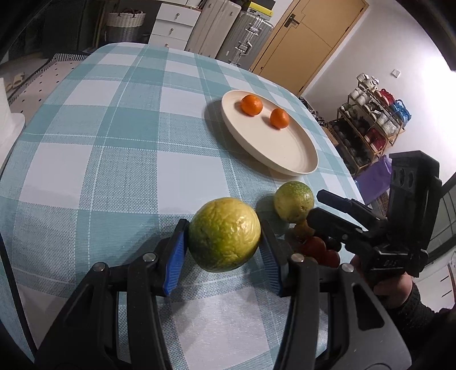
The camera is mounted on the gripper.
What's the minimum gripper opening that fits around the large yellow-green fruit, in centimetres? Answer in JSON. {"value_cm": 4.5}
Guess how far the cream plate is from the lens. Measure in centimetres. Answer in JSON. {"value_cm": 31.4}
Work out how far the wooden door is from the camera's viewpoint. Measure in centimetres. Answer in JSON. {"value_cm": 191.1}
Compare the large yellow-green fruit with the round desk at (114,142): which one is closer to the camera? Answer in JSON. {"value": "large yellow-green fruit"}
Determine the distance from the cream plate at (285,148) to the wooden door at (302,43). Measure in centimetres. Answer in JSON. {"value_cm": 282.7}
